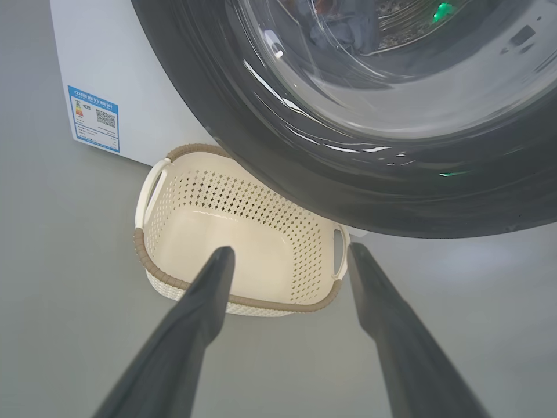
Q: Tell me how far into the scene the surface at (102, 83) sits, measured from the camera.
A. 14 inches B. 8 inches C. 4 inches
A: A
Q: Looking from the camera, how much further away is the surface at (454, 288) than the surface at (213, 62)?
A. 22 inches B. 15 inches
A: B
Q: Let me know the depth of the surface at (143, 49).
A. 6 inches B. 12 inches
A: B
